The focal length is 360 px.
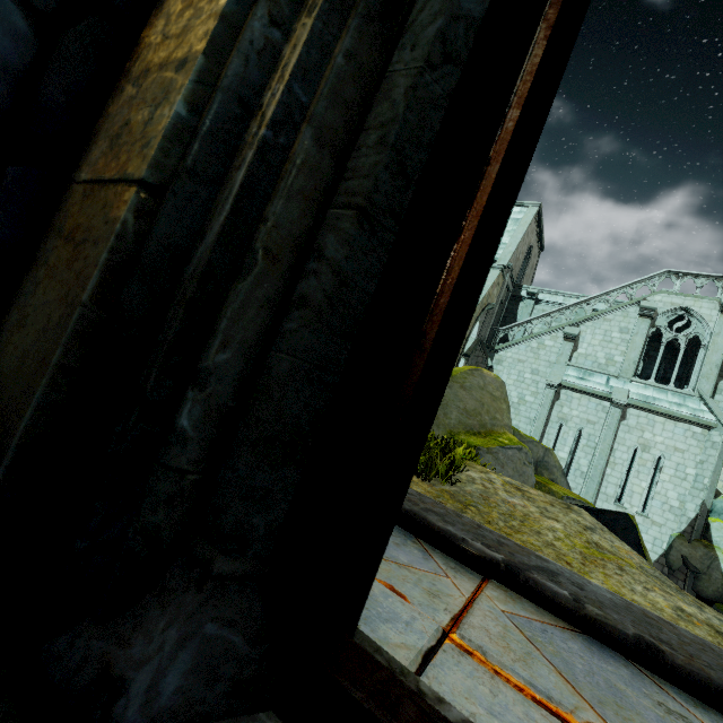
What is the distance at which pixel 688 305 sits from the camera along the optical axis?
19.2m

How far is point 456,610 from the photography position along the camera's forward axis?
5.23ft

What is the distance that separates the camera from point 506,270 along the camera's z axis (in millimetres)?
23797

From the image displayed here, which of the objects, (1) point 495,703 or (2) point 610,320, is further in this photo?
(2) point 610,320

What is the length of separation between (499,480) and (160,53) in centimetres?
558

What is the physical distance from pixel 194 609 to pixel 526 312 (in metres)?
27.9

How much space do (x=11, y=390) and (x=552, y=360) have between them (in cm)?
2437

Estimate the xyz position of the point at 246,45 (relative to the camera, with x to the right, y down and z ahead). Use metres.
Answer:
(-0.20, -0.56, 0.64)

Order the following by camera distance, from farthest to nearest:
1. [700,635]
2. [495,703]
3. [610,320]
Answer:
[610,320] → [700,635] → [495,703]

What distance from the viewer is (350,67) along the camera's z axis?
616mm

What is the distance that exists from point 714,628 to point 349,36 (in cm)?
463

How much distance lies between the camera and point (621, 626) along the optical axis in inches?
71.2

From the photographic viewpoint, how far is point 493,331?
25.7 m

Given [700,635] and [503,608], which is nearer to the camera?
[503,608]

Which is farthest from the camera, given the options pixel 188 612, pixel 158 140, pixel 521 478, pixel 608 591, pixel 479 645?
pixel 521 478

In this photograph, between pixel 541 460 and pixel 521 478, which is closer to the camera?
pixel 521 478

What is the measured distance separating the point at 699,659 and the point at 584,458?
20216 millimetres

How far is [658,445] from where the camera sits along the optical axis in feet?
58.0

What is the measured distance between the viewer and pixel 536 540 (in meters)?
3.58

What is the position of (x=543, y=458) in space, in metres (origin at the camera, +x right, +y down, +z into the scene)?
(6.30, 3.33, 12.48)

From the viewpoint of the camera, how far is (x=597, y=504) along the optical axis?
18.2 metres

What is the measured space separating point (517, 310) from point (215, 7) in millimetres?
27993

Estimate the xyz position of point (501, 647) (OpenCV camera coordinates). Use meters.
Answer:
(0.54, 1.11, 1.41)
